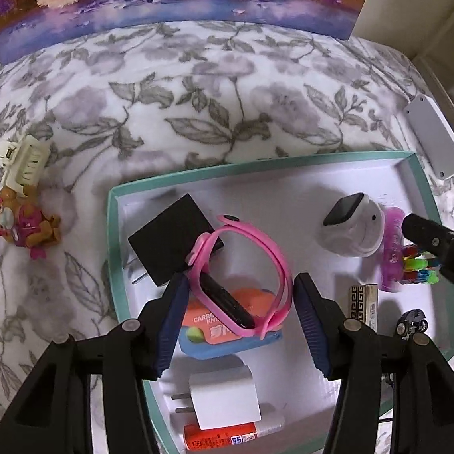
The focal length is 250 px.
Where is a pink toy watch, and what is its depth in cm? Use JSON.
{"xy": [232, 315], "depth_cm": 12.1}
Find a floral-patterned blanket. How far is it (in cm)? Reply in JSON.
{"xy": [130, 104], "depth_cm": 20.4}
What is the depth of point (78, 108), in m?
0.19
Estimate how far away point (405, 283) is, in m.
0.18
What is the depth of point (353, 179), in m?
0.22
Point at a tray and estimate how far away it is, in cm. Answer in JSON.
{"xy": [285, 196], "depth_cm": 20.1}
